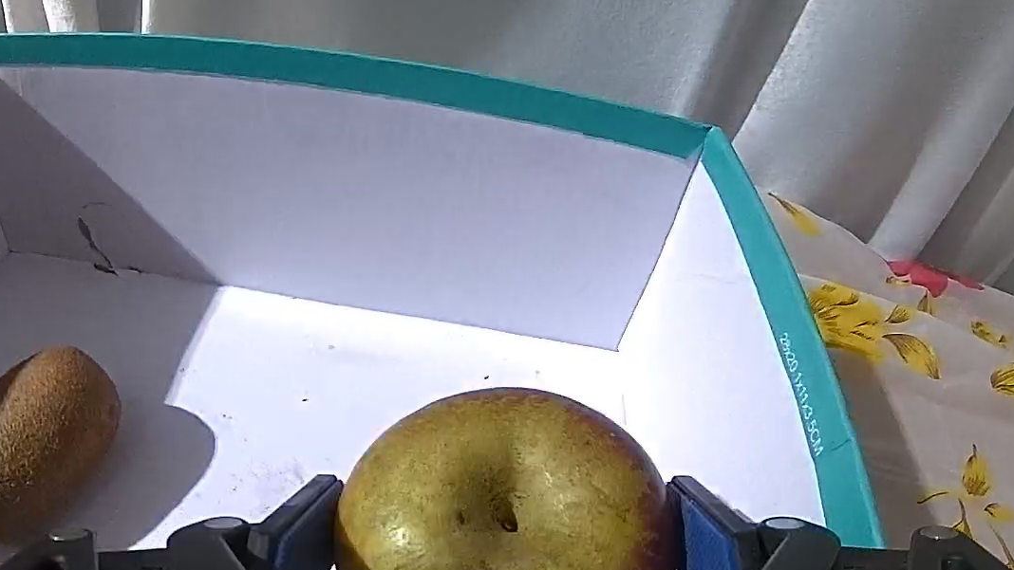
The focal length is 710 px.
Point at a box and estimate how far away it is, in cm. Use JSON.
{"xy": [293, 248], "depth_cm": 26.1}
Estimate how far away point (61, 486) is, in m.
0.179
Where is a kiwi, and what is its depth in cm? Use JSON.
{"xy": [14, 462], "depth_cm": 16.6}
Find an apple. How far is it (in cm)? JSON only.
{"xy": [504, 535], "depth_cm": 11.0}
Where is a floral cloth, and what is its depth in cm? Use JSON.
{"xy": [1011, 424], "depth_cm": 30.5}
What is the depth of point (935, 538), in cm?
8.1
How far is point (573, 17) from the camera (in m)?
0.346
